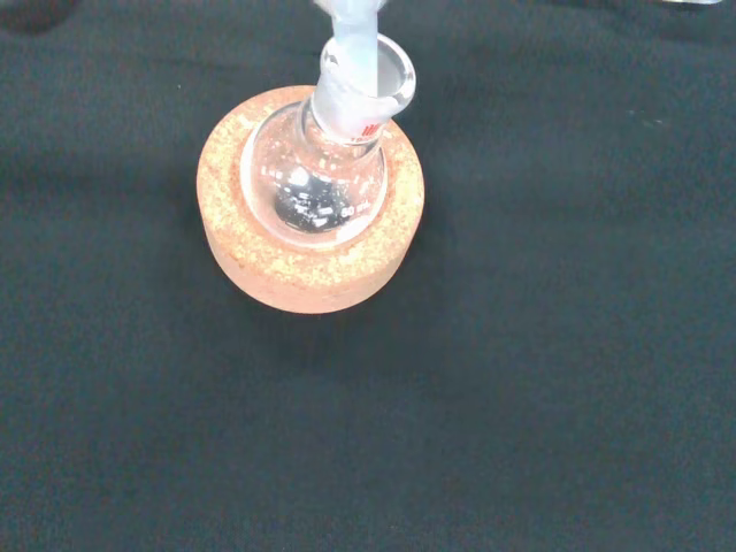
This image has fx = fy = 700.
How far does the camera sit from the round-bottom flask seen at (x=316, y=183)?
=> ~0.222 m
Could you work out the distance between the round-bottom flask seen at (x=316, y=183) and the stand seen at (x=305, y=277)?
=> ~0.031 m
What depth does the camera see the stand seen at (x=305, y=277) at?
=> ~0.228 m
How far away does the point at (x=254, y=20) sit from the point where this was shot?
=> ~0.295 m
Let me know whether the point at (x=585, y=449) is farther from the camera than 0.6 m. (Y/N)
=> N
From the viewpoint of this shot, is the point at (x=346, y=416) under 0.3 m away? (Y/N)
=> Y
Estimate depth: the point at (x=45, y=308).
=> ~0.243 m
